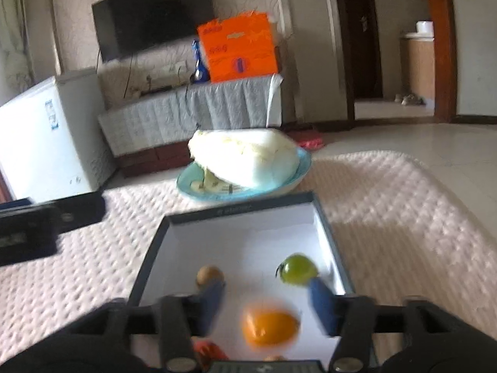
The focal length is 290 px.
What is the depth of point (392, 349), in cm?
17.0
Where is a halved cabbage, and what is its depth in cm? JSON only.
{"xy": [246, 158], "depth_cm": 36.2}
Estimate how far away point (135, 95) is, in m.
1.907
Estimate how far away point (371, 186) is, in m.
0.380
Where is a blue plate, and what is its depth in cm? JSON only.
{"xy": [301, 169], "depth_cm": 38.8}
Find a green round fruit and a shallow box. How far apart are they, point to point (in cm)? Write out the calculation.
Green round fruit: at (298, 269), depth ≈ 23.8 cm
Shallow box: at (246, 208), depth ≈ 31.4 cm
Offset in the image plane ≈ 7.2 cm
Depth offset = 31.4 - 23.8 = 7.6 cm
Total distance = √(offset in the image plane² + depth offset²) = √(7.2² + 7.6²) = 10.5 cm
